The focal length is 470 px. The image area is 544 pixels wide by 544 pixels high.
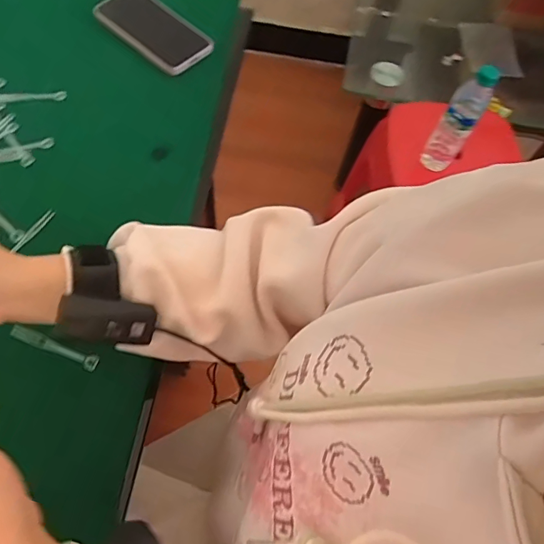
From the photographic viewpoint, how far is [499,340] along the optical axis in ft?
0.768

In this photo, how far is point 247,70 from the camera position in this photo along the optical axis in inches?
59.39

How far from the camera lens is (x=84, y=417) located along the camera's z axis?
1.581ft

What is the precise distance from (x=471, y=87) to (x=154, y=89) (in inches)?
20.79

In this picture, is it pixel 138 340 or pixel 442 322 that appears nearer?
pixel 442 322

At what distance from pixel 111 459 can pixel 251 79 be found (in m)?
1.297

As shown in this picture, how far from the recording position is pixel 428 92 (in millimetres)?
1120

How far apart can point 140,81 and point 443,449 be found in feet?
2.157

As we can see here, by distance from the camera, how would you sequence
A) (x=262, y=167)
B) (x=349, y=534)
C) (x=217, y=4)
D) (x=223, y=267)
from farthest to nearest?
(x=262, y=167) → (x=217, y=4) → (x=223, y=267) → (x=349, y=534)

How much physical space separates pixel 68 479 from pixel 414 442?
36.6cm

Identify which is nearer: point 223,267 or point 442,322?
point 442,322

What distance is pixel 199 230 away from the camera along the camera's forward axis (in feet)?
1.422

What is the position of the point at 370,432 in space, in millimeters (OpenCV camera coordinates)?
(52, 85, 248)

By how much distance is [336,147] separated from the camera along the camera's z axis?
150.7cm

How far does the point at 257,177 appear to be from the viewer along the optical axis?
4.741ft

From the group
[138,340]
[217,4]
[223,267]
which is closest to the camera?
[138,340]

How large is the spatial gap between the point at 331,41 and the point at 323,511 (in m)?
1.618

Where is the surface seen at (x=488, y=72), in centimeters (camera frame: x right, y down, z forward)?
(34.4, -31.7, 74.6)

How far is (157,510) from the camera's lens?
52.9 cm

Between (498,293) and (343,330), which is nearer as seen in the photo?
(498,293)

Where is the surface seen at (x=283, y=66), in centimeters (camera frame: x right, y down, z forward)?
(3.9, -69.2, 157.5)

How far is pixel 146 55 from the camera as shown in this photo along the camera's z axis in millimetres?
598

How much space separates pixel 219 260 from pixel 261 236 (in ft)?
0.139
